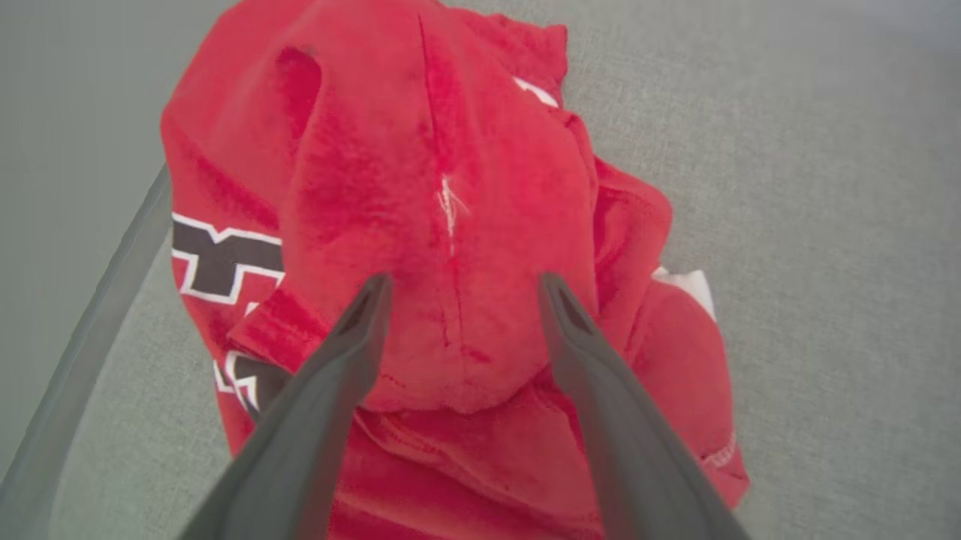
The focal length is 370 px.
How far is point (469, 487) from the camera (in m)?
0.12
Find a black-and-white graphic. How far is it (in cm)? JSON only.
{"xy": [225, 253], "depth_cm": 14.2}
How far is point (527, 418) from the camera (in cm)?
12.1
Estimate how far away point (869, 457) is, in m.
0.15
